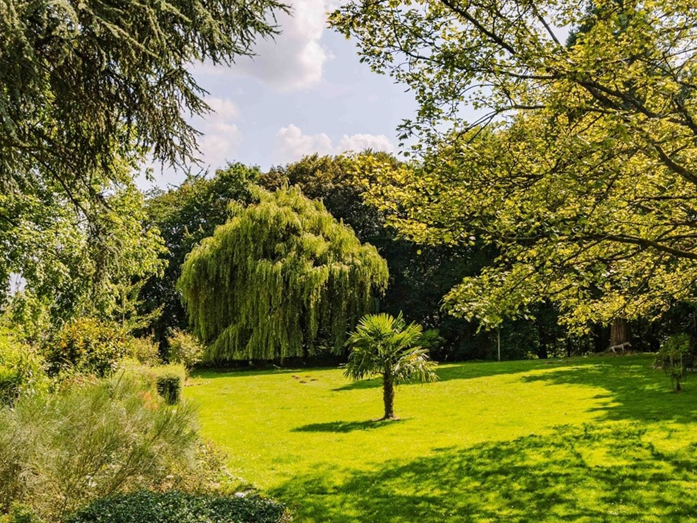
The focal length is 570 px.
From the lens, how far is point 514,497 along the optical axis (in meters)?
6.48

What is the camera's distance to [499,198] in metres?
7.05

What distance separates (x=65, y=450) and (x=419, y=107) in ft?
18.0

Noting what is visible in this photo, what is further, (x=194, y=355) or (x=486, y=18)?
(x=194, y=355)

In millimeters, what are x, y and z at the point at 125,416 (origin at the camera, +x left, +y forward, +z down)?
(2676, 7166, 1896)

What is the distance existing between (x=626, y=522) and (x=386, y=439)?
15.9 ft

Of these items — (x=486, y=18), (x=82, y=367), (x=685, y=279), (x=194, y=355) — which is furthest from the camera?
(x=194, y=355)

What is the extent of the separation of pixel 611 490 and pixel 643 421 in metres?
4.24

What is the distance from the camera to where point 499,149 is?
287 inches

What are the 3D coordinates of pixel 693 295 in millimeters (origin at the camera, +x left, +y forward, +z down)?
(-9527, 14795, 926)

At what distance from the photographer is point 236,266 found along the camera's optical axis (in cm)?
2248

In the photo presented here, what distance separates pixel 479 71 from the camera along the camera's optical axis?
20.4 feet

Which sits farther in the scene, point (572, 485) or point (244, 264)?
point (244, 264)

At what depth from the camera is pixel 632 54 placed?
600cm

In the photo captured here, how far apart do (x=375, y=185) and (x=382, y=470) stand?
412 centimetres

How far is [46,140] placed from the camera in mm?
6946

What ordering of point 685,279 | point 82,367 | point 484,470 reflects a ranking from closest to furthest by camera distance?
point 484,470 < point 685,279 < point 82,367

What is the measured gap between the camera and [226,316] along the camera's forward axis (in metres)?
22.7

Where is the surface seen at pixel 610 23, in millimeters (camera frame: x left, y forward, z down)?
(-2880, 5998, -2605)

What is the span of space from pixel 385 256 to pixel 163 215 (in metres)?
11.7

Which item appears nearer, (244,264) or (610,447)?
(610,447)

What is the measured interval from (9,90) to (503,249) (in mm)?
5736

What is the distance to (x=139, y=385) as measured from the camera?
10531mm
